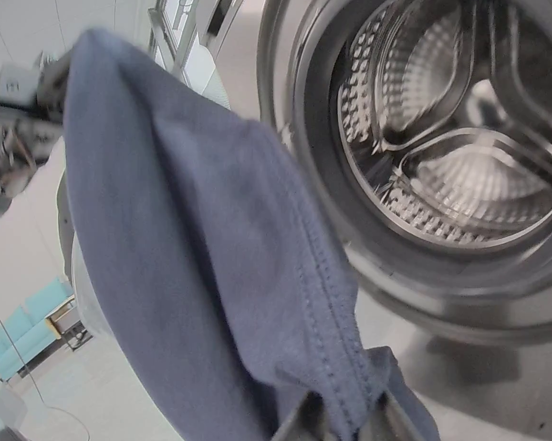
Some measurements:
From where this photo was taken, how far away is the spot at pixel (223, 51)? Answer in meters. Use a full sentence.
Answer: Along the camera's viewing axis, the spot at pixel (223, 51) is 0.363 m out.
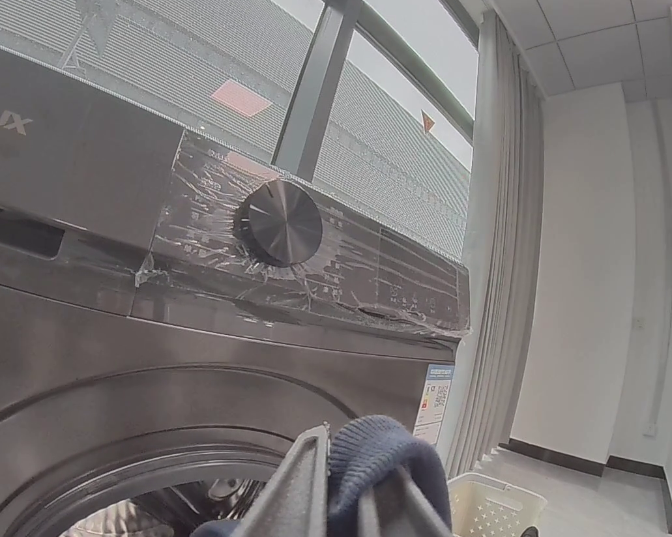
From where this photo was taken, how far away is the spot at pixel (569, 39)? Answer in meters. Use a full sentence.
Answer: Along the camera's viewing axis, the spot at pixel (569, 39) is 1.797 m out.
